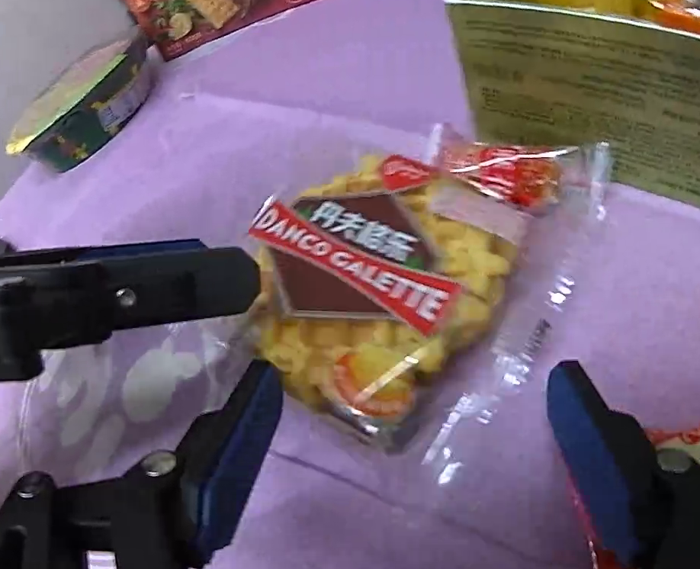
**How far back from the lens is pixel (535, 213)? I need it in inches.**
6.1 in

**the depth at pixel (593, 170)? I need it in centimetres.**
14.1 cm

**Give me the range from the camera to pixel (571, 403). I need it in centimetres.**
9.6 cm

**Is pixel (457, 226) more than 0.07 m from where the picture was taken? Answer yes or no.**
yes

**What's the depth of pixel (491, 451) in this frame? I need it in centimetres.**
12.2 cm

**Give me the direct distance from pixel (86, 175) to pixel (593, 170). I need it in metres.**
0.344 m

